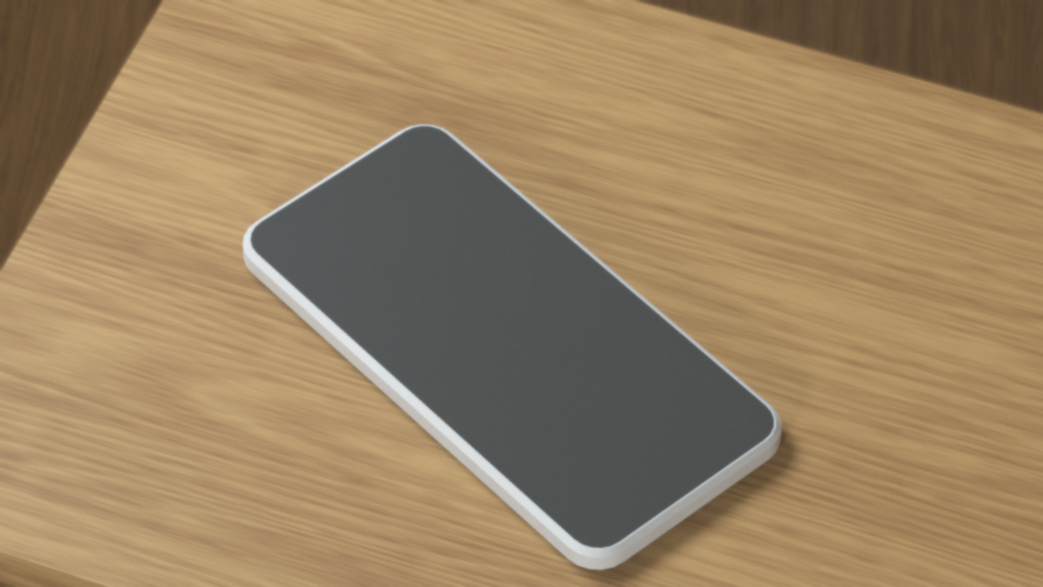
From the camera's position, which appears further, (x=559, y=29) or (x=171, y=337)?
(x=559, y=29)

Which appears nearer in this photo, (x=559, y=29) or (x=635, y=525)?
(x=635, y=525)

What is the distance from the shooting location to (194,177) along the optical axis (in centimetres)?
124.5

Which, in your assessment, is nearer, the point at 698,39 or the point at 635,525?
the point at 635,525

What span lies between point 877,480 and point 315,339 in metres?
0.16

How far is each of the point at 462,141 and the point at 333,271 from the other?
0.07 m

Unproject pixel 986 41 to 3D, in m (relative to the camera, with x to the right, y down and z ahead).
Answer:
(0.351, -0.190, 3.352)

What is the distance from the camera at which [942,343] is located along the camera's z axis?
1.21 metres

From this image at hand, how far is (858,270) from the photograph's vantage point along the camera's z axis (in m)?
1.23

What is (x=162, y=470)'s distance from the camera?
117.7cm

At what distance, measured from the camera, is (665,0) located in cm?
337.5

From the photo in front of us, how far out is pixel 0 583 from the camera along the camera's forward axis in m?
3.00

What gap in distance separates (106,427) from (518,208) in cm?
13.2

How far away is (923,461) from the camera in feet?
3.88

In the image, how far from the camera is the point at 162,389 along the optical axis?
1195mm

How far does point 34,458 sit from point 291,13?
0.18 m

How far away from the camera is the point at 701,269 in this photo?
1.23 meters

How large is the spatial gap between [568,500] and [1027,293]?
151 millimetres

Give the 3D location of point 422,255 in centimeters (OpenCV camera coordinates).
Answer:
(-2.7, -1.0, 121.7)

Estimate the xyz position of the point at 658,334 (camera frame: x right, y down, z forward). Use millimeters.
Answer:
(37, 11, 1200)

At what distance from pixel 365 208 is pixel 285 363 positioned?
0.05 m
